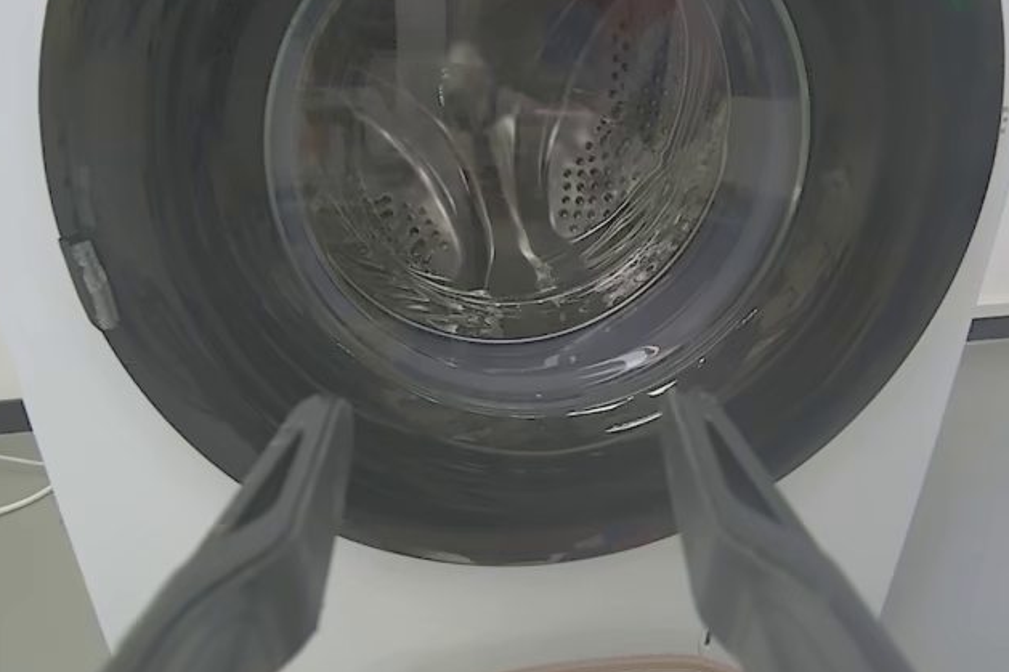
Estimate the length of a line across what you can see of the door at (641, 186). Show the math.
True size ~ 48.8 cm
Edges: (50, 186), (982, 186)
Size in pixels = 982 - 50 = 932 px
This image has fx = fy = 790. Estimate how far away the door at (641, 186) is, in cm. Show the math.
Depth = focal length * true size / size in pixels = 790 * 48.8 / 932 = 41.4 cm
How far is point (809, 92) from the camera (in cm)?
42.9
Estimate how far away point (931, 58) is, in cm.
40.6
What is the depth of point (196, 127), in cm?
38.7
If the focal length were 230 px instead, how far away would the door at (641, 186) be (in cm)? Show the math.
Depth = focal length * true size / size in pixels = 230 * 48.8 / 932 = 12.0 cm
